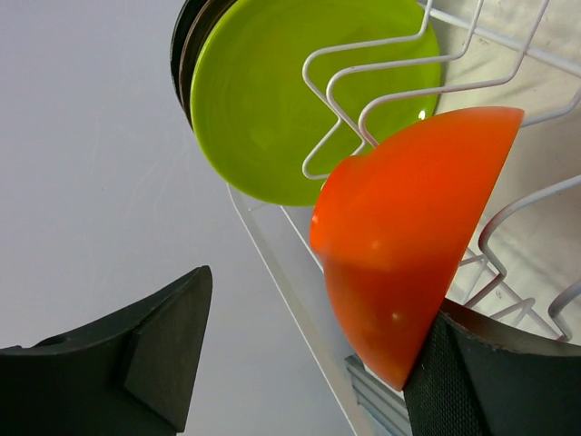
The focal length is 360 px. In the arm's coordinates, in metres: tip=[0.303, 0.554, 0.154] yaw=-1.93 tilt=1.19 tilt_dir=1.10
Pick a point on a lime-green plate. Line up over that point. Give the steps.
Lime-green plate: pixel (259, 120)
Going straight down, the gripper lands at: (526, 192)
Offset right in the picture ≈ -0.099 m
Offset up in the picture ≈ 0.013 m
Picture right, in the arm's axes = (cos(yaw), sin(yaw)) = (cos(-1.93), sin(-1.93)) = (-0.352, -0.936)
Picture up, in the arm's axes = (-sin(yaw), cos(yaw)) = (0.936, -0.352)
Move = offset right * picture right + offset up * picture up = -0.099 * (-0.352, -0.936) + 0.013 * (0.936, -0.352) = (0.047, 0.088) m
New position = tip + move = (0.303, 0.554) + (0.047, 0.088) = (0.350, 0.642) m
Distance to move = sqrt(0.047^2 + 0.088^2) = 0.100 m
Lined up to begin with (within 0.02 m)? 0.100 >= 0.02, so no
